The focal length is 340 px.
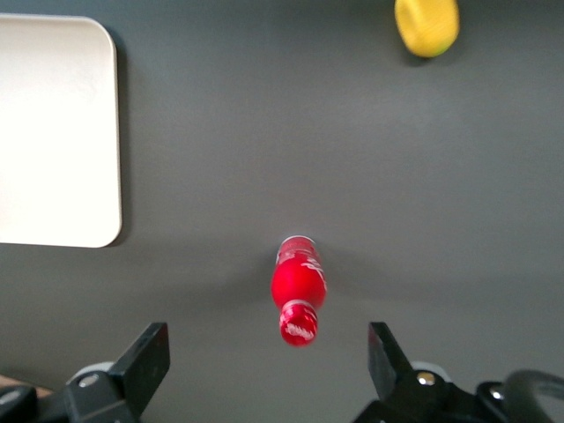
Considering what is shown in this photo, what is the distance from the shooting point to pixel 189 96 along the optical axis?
39.1 cm

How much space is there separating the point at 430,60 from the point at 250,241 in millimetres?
294

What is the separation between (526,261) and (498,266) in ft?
0.11

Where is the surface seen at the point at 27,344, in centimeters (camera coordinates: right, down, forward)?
(-34.1, 17.4, 44.4)

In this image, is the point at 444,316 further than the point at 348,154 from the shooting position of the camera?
Yes

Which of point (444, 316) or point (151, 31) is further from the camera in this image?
point (444, 316)

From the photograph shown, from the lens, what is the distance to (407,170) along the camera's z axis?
398 millimetres

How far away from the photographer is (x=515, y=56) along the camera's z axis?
376 millimetres

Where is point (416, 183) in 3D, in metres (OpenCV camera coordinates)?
(0.154, -0.033, 0.401)

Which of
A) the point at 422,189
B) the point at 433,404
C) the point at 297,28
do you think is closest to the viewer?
the point at 433,404

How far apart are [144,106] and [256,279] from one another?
246 mm

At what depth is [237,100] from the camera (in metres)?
0.39

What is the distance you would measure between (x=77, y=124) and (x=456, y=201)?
0.46m

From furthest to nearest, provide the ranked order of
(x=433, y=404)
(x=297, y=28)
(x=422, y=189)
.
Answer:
(x=422, y=189) > (x=297, y=28) > (x=433, y=404)

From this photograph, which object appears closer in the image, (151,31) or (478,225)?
(151,31)

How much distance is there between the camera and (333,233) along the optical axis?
0.41 meters

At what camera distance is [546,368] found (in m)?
0.43

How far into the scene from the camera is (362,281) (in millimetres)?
420

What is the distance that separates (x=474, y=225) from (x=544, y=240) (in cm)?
8.8

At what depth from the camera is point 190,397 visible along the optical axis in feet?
1.48

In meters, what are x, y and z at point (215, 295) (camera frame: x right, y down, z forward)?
(-0.089, 0.105, 0.427)

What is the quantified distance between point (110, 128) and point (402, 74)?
34.3 cm

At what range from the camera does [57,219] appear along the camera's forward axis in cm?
41.6
